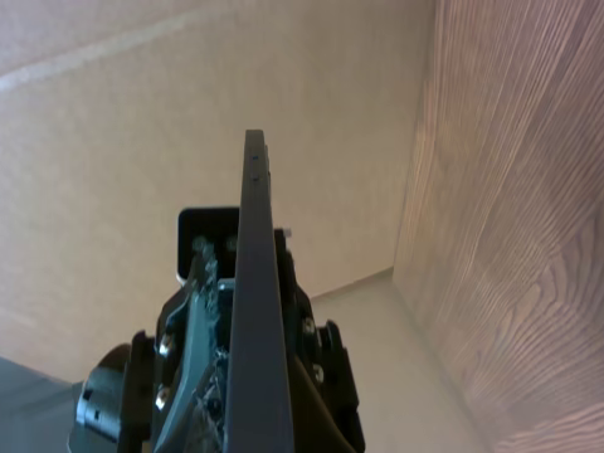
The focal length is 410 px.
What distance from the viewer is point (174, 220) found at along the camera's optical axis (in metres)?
0.562

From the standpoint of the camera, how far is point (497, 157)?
0.449 m

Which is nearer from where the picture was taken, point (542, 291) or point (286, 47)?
point (286, 47)

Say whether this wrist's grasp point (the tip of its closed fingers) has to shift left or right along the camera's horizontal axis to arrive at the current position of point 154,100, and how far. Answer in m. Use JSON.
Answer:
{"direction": "left", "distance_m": 0.145}

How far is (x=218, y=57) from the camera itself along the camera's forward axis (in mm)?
403

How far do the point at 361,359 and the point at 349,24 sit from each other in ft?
2.341

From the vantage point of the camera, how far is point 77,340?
708mm

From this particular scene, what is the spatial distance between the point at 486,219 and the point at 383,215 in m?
0.250

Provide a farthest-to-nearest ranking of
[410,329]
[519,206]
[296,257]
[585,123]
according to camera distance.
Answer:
[410,329]
[296,257]
[519,206]
[585,123]

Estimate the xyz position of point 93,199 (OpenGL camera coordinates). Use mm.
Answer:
(-254, 33, -478)

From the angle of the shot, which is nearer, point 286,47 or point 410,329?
point 286,47

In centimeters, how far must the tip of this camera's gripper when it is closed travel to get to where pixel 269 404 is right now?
3.0

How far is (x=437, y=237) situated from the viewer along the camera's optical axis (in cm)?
66.5

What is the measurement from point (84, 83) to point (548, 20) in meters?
0.397

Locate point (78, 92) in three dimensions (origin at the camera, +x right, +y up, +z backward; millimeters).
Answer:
(-214, 129, -373)

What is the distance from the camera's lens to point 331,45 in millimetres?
442

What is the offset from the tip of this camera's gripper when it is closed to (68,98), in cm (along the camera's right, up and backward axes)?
(-21.7, 15.8, -27.9)

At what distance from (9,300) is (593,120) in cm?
71.5

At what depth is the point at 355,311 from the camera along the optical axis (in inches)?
38.77

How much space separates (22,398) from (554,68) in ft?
8.857

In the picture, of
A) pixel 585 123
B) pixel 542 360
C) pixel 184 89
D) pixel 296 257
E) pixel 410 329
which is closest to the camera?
pixel 585 123

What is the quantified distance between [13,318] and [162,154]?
1.276ft

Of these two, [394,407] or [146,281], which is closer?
[146,281]

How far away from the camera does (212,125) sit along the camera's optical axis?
0.462 meters

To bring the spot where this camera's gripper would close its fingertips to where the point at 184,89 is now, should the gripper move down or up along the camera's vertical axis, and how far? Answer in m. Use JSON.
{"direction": "up", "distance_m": 0.177}

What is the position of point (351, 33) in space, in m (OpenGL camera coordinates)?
(0.053, 0.207, -0.440)

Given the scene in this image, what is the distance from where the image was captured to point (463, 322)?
705 mm
